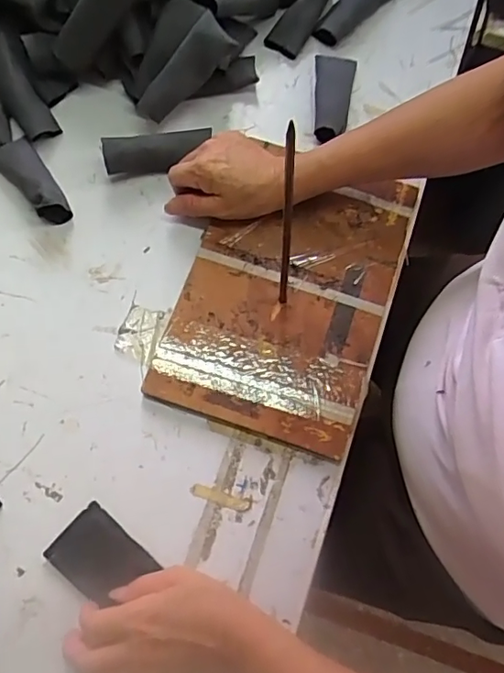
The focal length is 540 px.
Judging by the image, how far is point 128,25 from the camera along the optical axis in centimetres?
50.8

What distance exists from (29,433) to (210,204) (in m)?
0.254

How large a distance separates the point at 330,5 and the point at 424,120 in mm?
232

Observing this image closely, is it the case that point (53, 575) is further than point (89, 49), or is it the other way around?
point (89, 49)

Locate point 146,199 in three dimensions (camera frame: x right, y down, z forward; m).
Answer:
(-0.103, -0.134, 0.524)

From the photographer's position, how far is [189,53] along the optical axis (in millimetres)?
499

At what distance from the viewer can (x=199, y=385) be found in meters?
0.459

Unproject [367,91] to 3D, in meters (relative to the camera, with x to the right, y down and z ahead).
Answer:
(0.121, -0.255, 0.559)

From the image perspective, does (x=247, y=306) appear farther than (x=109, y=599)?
Yes

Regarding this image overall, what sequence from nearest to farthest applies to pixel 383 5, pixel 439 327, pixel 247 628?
pixel 247 628
pixel 439 327
pixel 383 5

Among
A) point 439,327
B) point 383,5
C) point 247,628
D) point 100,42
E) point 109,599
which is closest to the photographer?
point 247,628

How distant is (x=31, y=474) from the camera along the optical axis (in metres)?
0.450

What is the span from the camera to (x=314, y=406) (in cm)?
45.5

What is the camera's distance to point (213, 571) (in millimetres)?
426

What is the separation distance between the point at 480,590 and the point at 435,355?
19.7cm

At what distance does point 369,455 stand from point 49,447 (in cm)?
28.8

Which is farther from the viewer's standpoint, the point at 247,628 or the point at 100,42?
the point at 100,42

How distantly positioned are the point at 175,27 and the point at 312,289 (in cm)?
28.4

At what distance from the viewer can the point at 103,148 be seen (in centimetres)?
50.6

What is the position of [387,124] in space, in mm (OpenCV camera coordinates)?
(115, -180, 454)

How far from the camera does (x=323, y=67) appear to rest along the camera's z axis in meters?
0.561

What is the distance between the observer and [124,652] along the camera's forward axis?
37.1cm

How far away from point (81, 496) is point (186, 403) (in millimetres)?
114
